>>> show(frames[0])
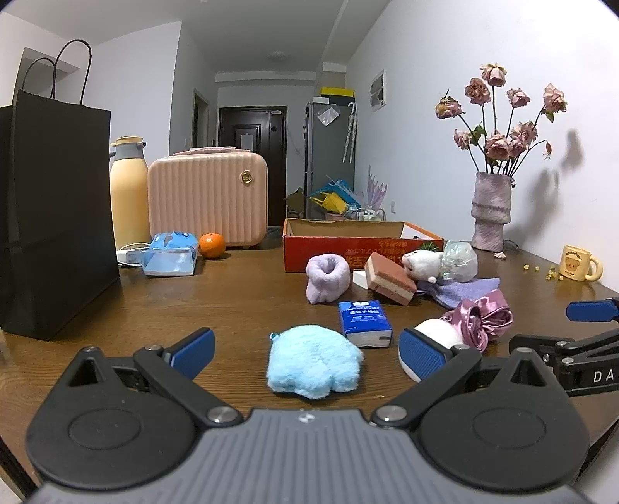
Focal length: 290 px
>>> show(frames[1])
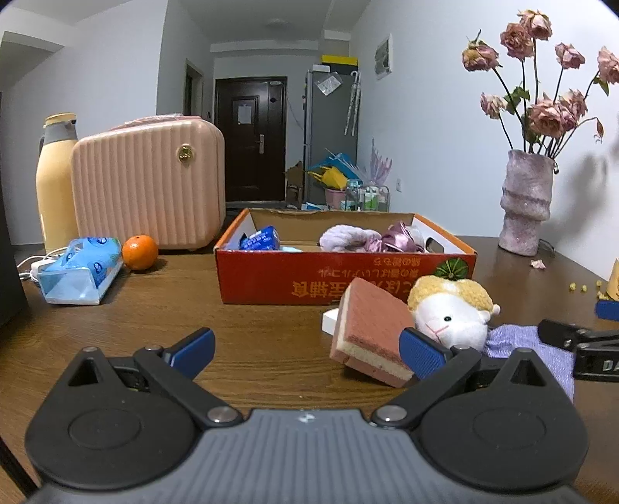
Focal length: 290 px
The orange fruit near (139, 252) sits 15.8 inches from the camera.
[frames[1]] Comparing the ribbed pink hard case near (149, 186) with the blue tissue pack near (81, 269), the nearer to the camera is the blue tissue pack.
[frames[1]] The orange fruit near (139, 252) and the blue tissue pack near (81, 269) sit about 4.7 inches from each other.
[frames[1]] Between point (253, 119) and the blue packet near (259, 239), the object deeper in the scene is point (253, 119).
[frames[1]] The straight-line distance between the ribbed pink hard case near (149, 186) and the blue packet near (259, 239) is 9.1 inches.
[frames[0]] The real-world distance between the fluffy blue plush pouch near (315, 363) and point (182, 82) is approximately 133.6 inches.
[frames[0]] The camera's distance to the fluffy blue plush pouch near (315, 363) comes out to 9.4 inches.
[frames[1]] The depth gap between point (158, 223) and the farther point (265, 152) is 158.1 inches.
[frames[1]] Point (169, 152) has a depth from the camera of 16.4 inches.
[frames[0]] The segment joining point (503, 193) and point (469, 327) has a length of 26.1 inches.
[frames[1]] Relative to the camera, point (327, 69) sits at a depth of 102.0 inches.
